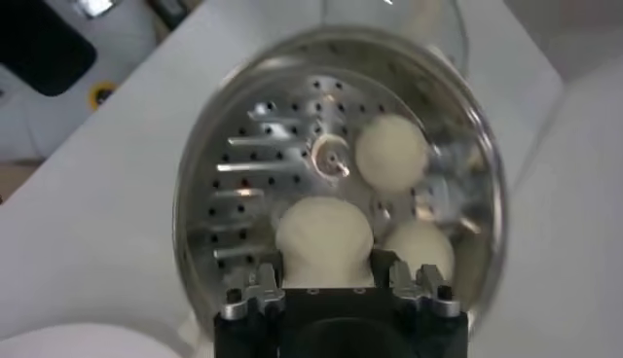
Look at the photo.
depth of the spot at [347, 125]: 12.9 inches.
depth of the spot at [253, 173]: 11.4 inches.
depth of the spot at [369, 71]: 12.6 inches.
